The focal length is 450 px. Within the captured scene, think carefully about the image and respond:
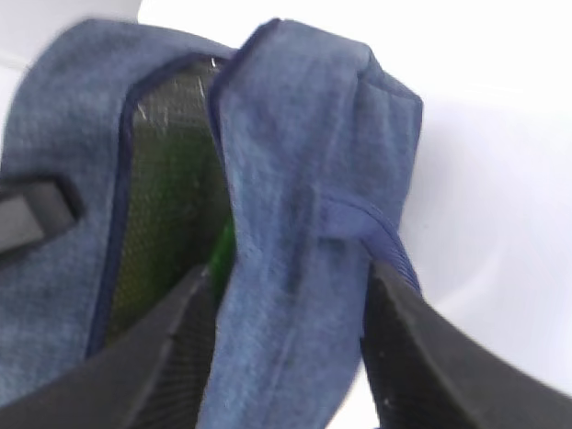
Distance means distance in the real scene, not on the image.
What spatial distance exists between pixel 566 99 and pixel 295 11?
235 millimetres

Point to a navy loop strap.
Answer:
(371, 230)

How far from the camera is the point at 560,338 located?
0.785 ft

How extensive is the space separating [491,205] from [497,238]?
2.0cm

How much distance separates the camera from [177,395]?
0.287ft

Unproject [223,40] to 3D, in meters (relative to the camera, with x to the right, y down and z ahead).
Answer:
(-0.065, -0.180, 0.464)

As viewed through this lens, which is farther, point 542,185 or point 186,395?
point 542,185

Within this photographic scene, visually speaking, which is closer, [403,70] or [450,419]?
[450,419]

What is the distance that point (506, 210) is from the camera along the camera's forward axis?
262 millimetres

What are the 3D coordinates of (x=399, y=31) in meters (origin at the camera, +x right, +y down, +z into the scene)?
(0.080, -0.130, 0.316)

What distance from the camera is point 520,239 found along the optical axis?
0.838ft

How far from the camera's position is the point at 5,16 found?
0.892 metres

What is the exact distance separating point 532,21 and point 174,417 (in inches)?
11.05

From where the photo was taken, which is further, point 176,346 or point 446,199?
point 446,199

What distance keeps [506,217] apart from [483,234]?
1.6cm

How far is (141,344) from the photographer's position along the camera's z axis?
81 mm

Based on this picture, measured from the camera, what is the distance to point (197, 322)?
0.102 metres

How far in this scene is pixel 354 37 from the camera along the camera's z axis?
13.58 inches
